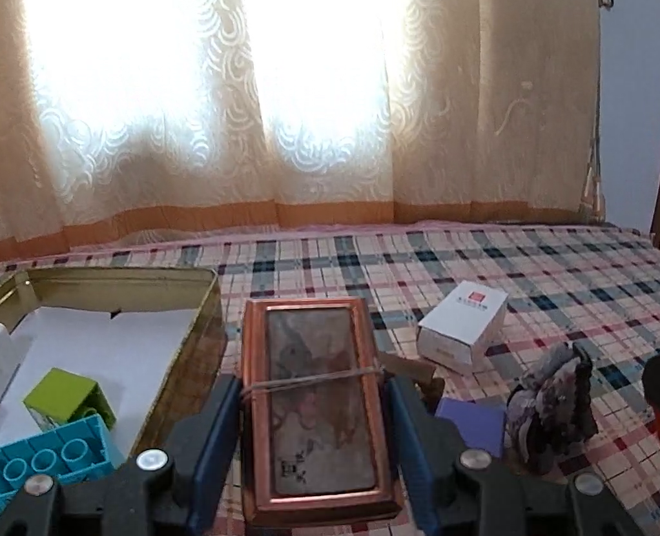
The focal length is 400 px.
Could you check which is nearer to the camera, point 575,197 or point 409,396? Reply in plain English.
Answer:
I'd say point 409,396.
How far back from the lens is point 190,66, in centimetres? Reply in plain English.
Answer:
Point 190,66 sits about 36.1cm away.
Quick one: depth of point 278,521, in centimetres? Reply in plain English.
Answer:
That's 8.7cm.
Does the gap between the lens and point 245,347 exceed 30cm? Write 1 for yes and 0 for no.
Answer:
0
How far from the camera would you say point 244,70 is, in centimetres? Reply in plain English.
Answer:
Point 244,70 sits about 37.0cm away.
